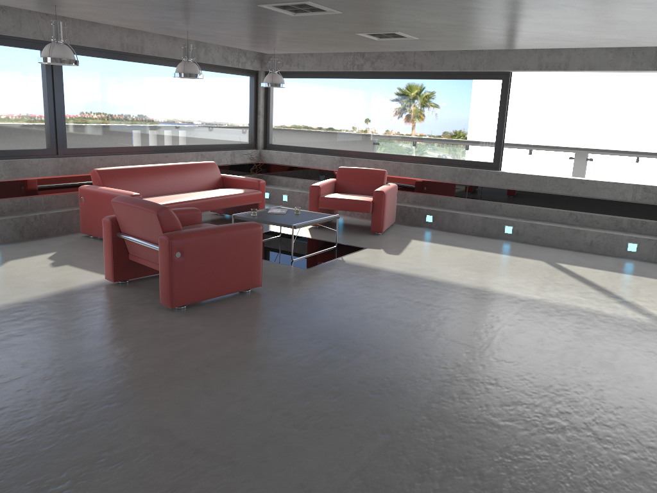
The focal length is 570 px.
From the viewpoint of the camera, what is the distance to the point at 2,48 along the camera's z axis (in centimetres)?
698

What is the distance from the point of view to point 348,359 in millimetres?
4078

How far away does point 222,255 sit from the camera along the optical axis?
16.7ft

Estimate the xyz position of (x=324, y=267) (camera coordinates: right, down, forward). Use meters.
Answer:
(-0.05, 0.24, 6.51)

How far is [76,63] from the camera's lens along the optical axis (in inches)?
229

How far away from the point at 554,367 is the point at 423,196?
18.7 ft

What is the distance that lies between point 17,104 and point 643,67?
26.8 ft

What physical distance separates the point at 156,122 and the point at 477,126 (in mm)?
5139

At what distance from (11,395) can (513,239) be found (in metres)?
6.98

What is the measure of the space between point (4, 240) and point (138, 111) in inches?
116

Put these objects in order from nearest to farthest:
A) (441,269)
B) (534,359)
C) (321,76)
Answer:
(534,359)
(441,269)
(321,76)

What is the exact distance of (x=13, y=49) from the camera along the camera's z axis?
279 inches

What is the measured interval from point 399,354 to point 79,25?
6.38 m

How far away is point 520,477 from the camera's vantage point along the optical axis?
9.24 feet

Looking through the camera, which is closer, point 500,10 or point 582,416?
point 582,416

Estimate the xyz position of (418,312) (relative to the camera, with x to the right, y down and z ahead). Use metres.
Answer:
(0.81, 0.60, 5.13)

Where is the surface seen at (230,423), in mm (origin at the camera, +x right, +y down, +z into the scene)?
(-549, 988, 3169)

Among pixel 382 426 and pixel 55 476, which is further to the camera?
pixel 382 426

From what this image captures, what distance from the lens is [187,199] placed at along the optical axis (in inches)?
298

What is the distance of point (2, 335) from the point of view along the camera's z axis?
4216 millimetres

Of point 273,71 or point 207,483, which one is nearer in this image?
point 207,483

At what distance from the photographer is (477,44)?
712 cm

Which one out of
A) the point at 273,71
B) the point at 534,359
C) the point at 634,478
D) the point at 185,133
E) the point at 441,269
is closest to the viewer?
the point at 634,478
